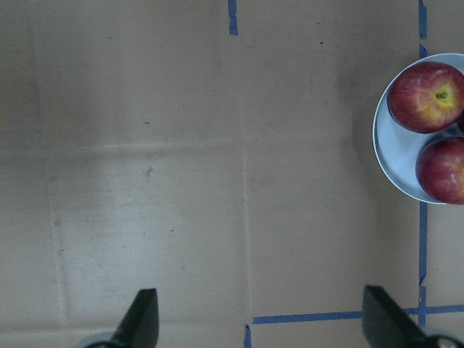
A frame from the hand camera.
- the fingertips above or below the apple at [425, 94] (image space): below
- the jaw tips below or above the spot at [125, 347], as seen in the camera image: above
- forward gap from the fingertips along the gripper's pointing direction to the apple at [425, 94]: 20.3 centimeters
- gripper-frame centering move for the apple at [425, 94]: 19.0 centimeters to the right / 12.4 centimeters up
